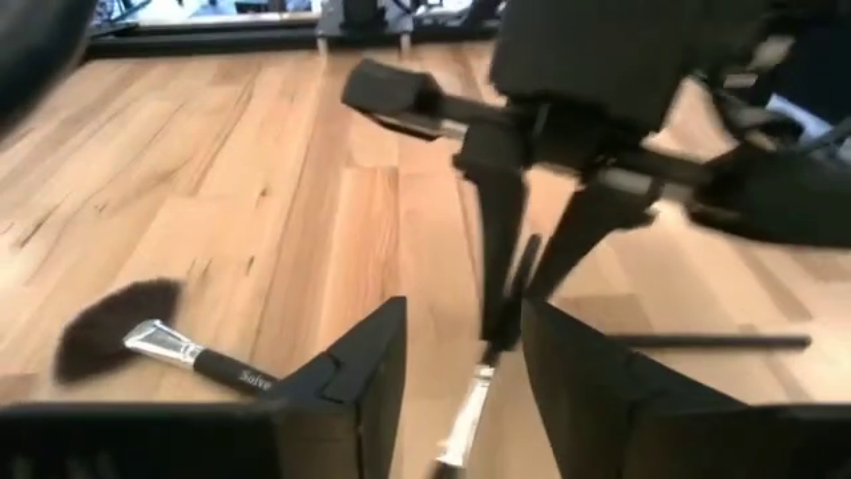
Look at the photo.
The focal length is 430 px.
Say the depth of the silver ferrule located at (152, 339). Maybe 21.8 cm.
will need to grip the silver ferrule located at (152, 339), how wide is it Something like 1.6 cm.
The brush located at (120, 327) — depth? Its depth is about 22.9 cm.
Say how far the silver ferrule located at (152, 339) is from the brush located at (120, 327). Approximately 2.8 cm.
